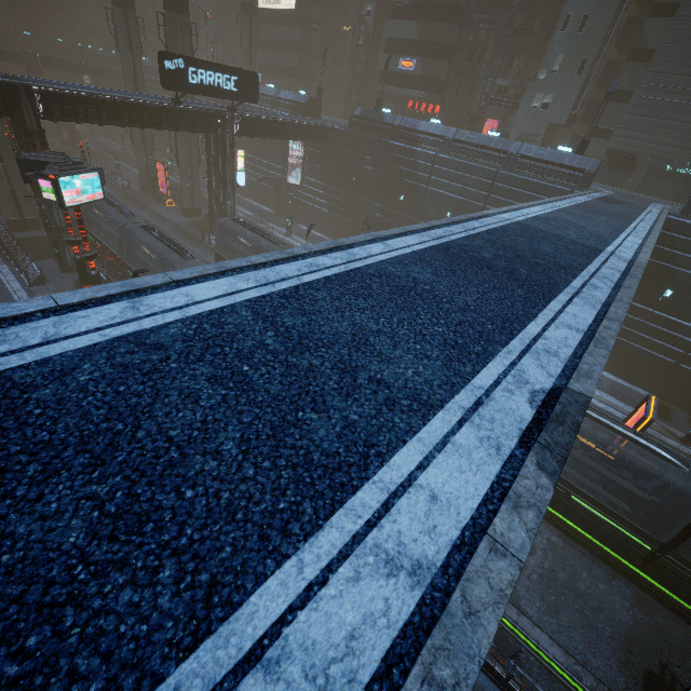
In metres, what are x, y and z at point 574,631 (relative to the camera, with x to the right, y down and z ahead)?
(9.19, 11.44, 13.84)

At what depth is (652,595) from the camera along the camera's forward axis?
51.0 ft

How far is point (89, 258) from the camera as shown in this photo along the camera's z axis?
19.3 metres

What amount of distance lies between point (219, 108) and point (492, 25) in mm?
28502

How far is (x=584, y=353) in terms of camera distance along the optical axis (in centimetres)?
489

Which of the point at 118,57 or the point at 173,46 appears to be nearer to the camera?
the point at 173,46

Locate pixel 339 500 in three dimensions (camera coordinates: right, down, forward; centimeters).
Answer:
(-4, 111, 248)

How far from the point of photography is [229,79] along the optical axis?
25.6m

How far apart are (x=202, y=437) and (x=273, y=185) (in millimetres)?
48445

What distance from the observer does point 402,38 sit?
39219mm

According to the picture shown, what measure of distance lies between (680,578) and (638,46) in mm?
41664

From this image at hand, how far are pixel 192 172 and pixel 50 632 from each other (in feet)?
149

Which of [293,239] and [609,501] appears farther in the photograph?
[293,239]

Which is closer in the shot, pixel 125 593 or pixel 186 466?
pixel 125 593

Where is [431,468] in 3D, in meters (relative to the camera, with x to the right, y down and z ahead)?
(0.71, 1.01, 2.85)

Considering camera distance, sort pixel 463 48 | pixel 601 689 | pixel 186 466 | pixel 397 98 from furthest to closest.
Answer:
pixel 397 98, pixel 463 48, pixel 601 689, pixel 186 466

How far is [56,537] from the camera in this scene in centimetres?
200

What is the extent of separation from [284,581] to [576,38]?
47.7 m

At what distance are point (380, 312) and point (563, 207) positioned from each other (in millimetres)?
16144

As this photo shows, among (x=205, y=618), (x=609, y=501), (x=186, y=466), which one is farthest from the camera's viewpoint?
(x=609, y=501)

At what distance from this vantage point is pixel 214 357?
349 cm

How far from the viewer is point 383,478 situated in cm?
269

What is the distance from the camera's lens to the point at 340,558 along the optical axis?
217cm
